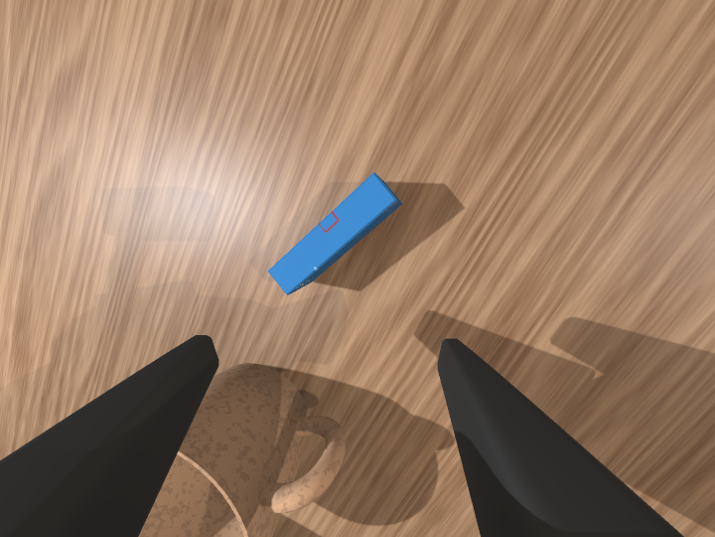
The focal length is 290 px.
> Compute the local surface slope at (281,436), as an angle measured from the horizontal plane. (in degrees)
84°.
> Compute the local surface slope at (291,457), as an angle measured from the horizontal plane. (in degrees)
84°.
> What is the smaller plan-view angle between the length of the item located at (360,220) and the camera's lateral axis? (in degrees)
40°.
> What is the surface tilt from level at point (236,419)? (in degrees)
86°.
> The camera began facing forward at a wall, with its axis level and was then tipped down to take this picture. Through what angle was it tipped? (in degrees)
74°.
